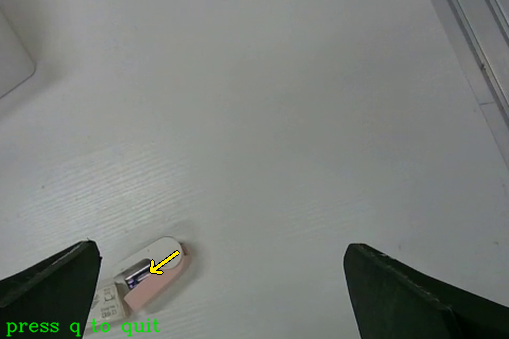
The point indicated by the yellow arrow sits 20.4cm from the gripper's fingertips.
